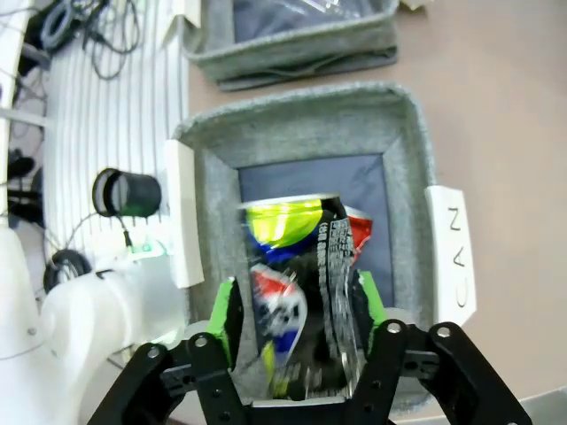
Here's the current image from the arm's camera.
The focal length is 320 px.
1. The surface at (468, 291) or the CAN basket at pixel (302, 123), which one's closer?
Pretty sure it's the surface at (468, 291).
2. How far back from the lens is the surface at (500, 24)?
Estimated at 0.299 meters.
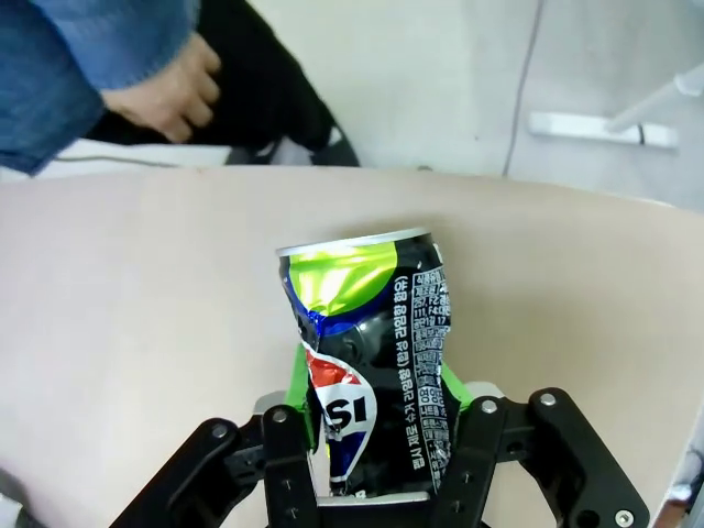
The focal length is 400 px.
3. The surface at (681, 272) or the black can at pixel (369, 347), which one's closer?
Pretty sure it's the black can at pixel (369, 347).
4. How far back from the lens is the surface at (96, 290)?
Estimated at 0.211 meters.
